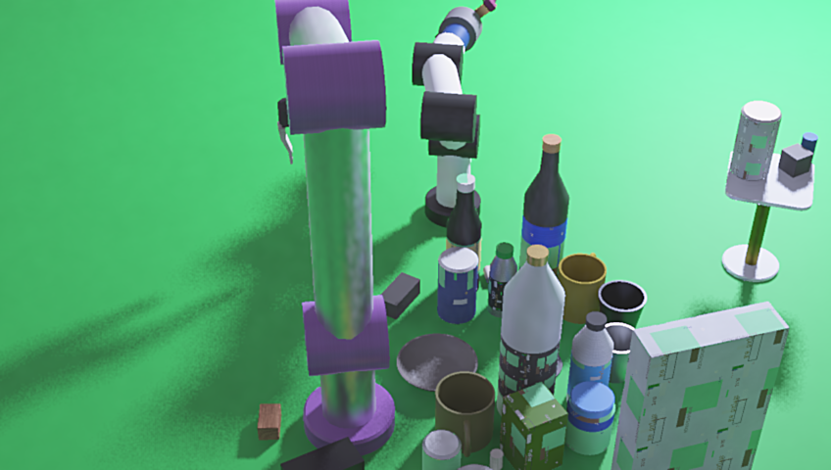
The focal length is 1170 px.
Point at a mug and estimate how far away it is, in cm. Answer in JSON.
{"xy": [465, 399], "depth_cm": 181.4}
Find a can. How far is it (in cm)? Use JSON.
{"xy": [756, 140], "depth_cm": 192.8}
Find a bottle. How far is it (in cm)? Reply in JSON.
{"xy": [500, 276], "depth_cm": 194.4}
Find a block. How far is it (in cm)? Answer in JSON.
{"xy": [401, 295], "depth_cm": 199.6}
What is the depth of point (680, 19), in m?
2.84
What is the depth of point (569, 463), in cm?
174.7
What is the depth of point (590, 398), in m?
1.72
